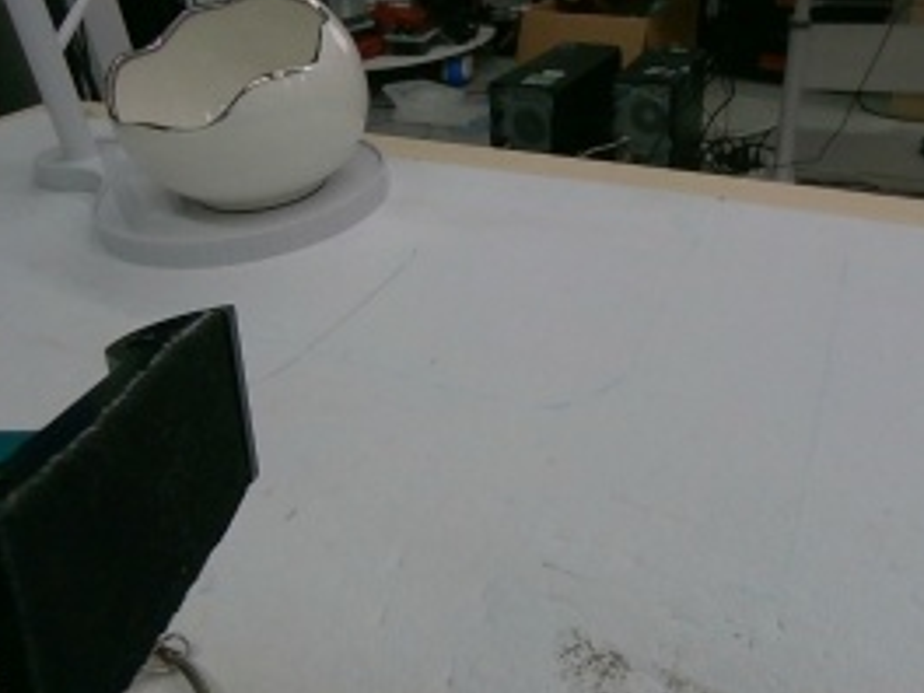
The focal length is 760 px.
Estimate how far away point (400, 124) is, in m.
2.591
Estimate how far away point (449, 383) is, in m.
0.297
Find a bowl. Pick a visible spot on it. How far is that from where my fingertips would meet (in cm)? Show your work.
Where the fingertips would meet: pixel (588, 348), depth ≈ 11.2 cm
Bowl: pixel (236, 103), depth ≈ 36.0 cm
Forward = object depth - fingertip depth = 36.0 - 11.2 = 24.8 cm
Right of the fingertips ≈ -14.7 cm
Down from the fingertips ≈ -10.1 cm
Total distance = √(forward² + right² + down²) = √(24.8² + (-14.7)² + (-10.1)²) = 30.5 cm
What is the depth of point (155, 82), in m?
0.429
